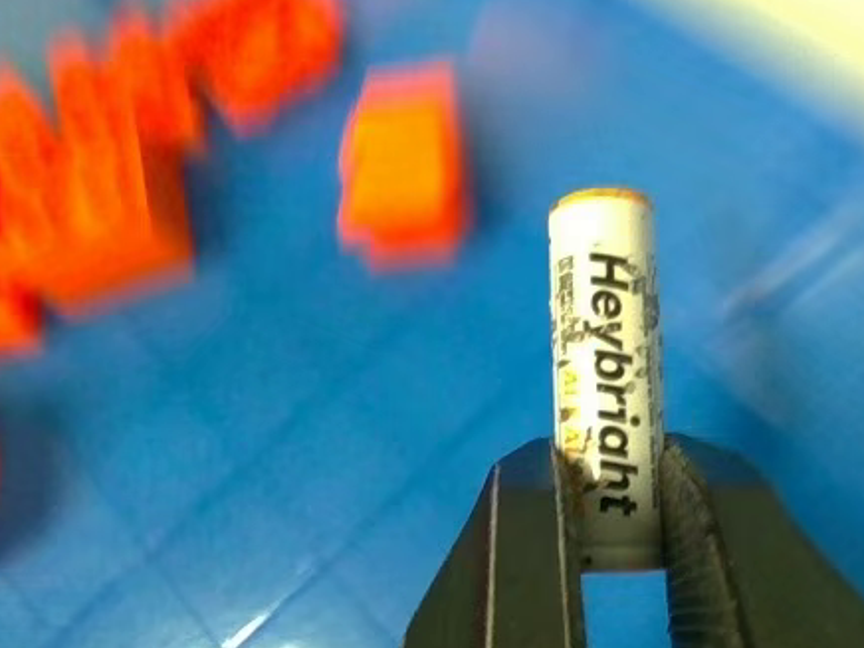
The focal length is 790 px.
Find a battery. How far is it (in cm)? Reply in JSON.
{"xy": [605, 320], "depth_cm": 9.9}
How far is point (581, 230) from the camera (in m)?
0.102
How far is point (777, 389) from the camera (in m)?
0.151
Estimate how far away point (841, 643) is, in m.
0.063
